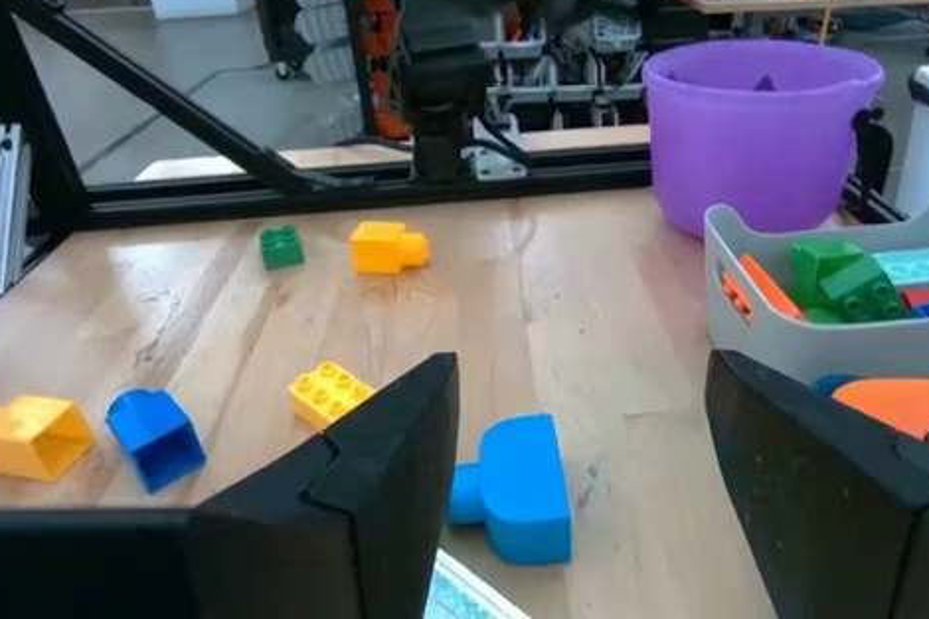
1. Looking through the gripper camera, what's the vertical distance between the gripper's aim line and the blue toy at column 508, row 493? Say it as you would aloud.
One hundred forty millimetres down.
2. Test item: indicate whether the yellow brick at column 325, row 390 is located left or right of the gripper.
Left.
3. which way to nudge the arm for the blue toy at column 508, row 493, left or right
Left.
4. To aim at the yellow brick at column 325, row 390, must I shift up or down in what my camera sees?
Down.
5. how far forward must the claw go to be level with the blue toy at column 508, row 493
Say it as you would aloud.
One hundred thirty-five millimetres.
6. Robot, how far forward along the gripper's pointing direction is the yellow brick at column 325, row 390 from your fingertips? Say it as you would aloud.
Two hundred eighteen millimetres.
